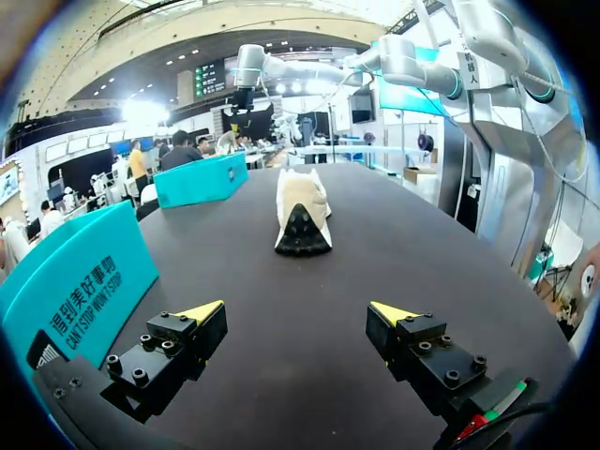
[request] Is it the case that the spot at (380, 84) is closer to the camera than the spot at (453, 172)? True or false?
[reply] True.
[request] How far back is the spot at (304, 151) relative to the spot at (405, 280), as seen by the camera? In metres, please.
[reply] Roughly 2.025 meters.
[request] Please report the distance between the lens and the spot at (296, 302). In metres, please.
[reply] Roughly 0.228 meters.
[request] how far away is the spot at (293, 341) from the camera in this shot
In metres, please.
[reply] Roughly 0.177 meters.
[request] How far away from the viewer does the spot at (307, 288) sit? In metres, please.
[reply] Roughly 0.248 meters.
